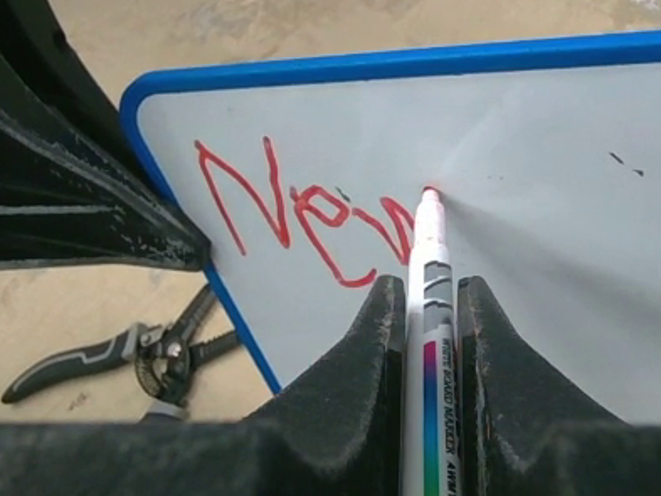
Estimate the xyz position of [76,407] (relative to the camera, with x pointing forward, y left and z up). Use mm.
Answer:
(469, 150, -95)

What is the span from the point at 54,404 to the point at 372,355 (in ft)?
1.386

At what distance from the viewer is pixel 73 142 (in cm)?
23.3

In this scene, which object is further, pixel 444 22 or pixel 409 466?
pixel 444 22

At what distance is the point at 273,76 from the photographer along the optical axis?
0.197 m

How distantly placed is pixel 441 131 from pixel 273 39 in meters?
0.372

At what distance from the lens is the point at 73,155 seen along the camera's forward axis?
0.761 ft

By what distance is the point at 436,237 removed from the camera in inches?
6.94

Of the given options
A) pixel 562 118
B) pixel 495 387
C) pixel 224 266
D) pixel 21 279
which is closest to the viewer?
pixel 495 387

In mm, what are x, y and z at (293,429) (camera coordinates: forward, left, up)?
(77, 3, -19)

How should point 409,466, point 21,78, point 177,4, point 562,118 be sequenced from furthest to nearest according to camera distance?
point 177,4, point 21,78, point 562,118, point 409,466

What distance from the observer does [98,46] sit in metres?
0.628

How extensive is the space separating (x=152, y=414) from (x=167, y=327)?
53 mm

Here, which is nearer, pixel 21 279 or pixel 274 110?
pixel 274 110

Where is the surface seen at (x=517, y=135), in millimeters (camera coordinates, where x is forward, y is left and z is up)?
(175, -46, 28)

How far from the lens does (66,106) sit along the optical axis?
24.1 cm

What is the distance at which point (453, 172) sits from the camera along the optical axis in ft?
0.630

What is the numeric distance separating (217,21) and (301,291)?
37.1 cm

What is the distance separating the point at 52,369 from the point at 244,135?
0.316 m

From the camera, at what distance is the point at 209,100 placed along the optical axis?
21.4 centimetres

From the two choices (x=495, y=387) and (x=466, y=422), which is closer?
(x=495, y=387)

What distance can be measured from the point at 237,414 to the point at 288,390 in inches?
13.11

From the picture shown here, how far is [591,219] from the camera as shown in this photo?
182mm
